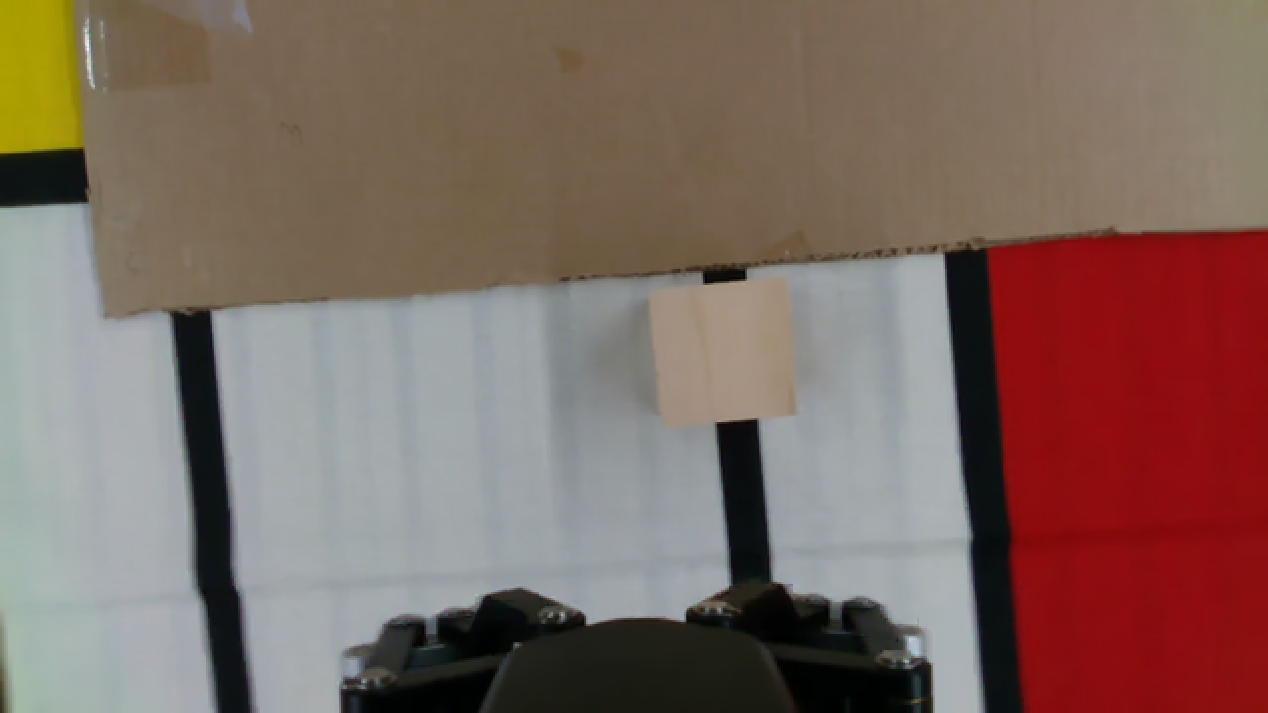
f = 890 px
Q: Before the grasp: does the block fit within a 13 centimeters grip aperture?
A) Yes B) No
A: A
Q: Say the depth of the block.
A) 26.8 centimeters B) 38.9 centimeters
A: B
